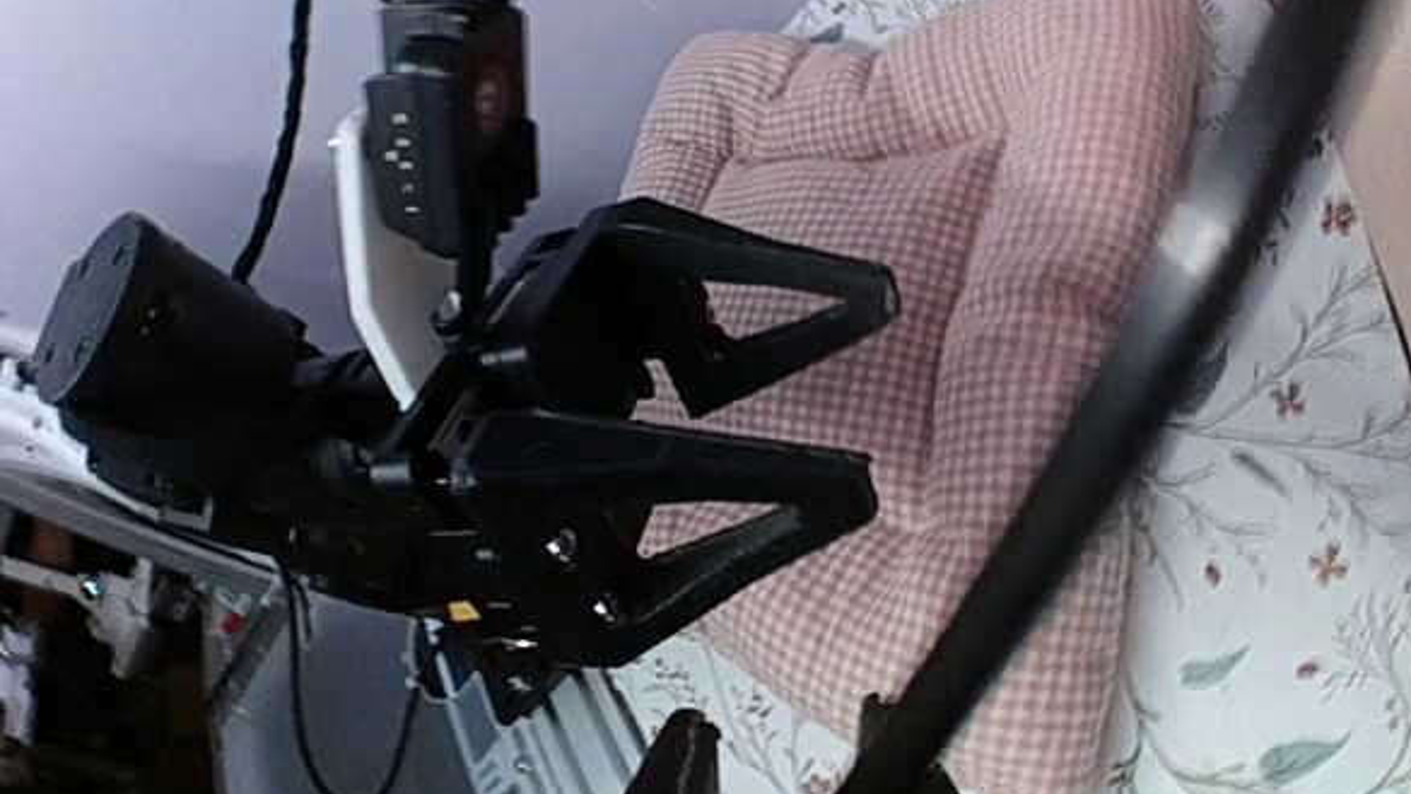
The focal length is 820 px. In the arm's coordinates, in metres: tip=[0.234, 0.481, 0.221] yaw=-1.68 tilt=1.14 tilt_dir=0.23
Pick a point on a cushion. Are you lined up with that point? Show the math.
Cushion: pixel (994, 153)
Spot straight below the gripper: (1158, 745)
Gap right in the image ≈ -0.008 m
Gap up in the image ≈ 0.245 m
Image right, in the arm's axes = (cos(yaw), sin(yaw)) = (cos(-1.68), sin(-1.68)) = (-0.109, -0.994)
Image up, in the arm's axes = (-sin(yaw), cos(yaw)) = (0.994, -0.109)
Move = gap right · image right + gap up · image up = -0.008 · (-0.109, -0.994) + 0.245 · (0.994, -0.109) = (0.244, -0.019) m
Goal = tip + move = (0.234, 0.481) + (0.244, -0.019) = (0.478, 0.462) m
Length of the move = √(0.244² + (-0.019)²) = 0.245 m
Lined up (within 0.02 m)? 0.245 ≥ 0.02, so no
